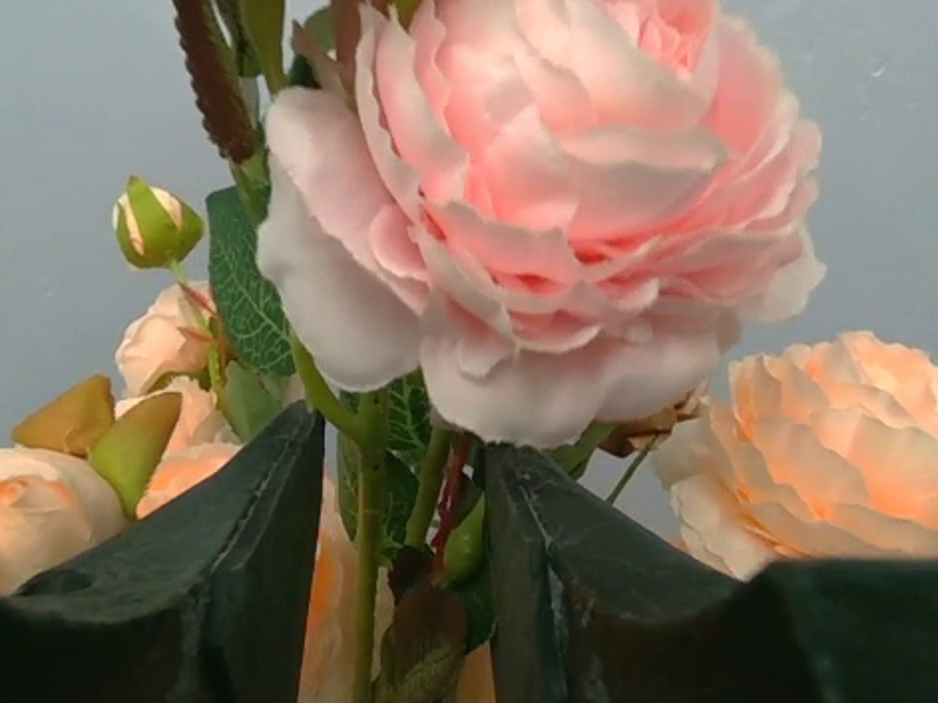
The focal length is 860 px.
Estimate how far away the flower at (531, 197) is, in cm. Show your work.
Real span: about 6.6 cm
Edge pixels: (310, 350), (756, 42)
Span in the image = sqrt((756 - 310)^2 + (350 - 42)^2) = 542 px
Distance = focal length * real span / span in the image = 860 * 6.6 / 542 = 10.5 cm
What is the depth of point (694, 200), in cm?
10.1
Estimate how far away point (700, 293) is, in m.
0.10
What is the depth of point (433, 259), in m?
0.09
